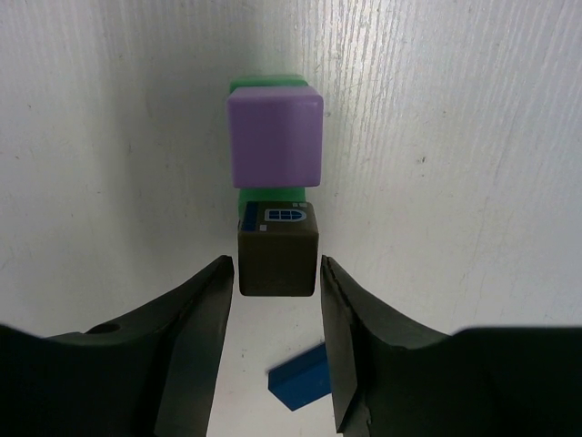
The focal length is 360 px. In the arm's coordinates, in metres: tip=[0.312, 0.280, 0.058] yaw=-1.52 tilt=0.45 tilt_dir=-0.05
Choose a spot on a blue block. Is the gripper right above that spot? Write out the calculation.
Blue block: at (300, 381)
Where the gripper would land: (276, 263)
Error right in the picture ≈ 0.014 m
Error up in the picture ≈ -0.110 m
Picture right, in the arm's axes = (cos(yaw), sin(yaw)) = (cos(-1.52), sin(-1.52)) = (0.051, -0.999)
Picture up, in the arm's axes = (-sin(yaw), cos(yaw)) = (0.999, 0.051)
Move = error right × picture right + error up × picture up = 0.014 × (0.051, -0.999) + (-0.110) × (0.999, 0.051) = (-0.109, -0.020) m
Goal = tip + move = (0.312, 0.280) + (-0.109, -0.020) = (0.203, 0.260) m
Length of the move = √((-0.109)² + (-0.020)²) = 0.111 m
Lined up (within 0.02 m)? 0.111 ≥ 0.02, so no
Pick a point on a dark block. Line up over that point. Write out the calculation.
Dark block: at (277, 231)
Where the gripper would land: (276, 263)
Error right in the picture ≈ 0.000 m
Error up in the picture ≈ 0.021 m
Picture right, in the arm's axes = (cos(yaw), sin(yaw)) = (cos(-1.52), sin(-1.52)) = (0.051, -0.999)
Picture up, in the arm's axes = (-sin(yaw), cos(yaw)) = (0.999, 0.051)
Move = error right × picture right + error up × picture up = 0.000 × (0.051, -0.999) + 0.021 × (0.999, 0.051) = (0.021, 0.001) m
Goal = tip + move = (0.312, 0.280) + (0.021, 0.001) = (0.333, 0.281) m
Length of the move = √(0.021² + 0.001²) = 0.021 m
Already lined up (within 0.02 m)? 0.021 ≥ 0.02, so no
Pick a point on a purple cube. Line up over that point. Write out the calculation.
Purple cube: at (275, 122)
Where the gripper would land: (276, 263)
Error right in the picture ≈ 0.000 m
Error up in the picture ≈ 0.060 m
Picture right, in the arm's axes = (cos(yaw), sin(yaw)) = (cos(-1.52), sin(-1.52)) = (0.051, -0.999)
Picture up, in the arm's axes = (-sin(yaw), cos(yaw)) = (0.999, 0.051)
Move = error right × picture right + error up × picture up = 0.000 × (0.051, -0.999) + 0.060 × (0.999, 0.051) = (0.060, 0.003) m
Goal = tip + move = (0.312, 0.280) + (0.060, 0.003) = (0.372, 0.283) m
Length of the move = √(0.060² + 0.003²) = 0.060 m
Already lined up (within 0.02 m)? 0.060 ≥ 0.02, so no
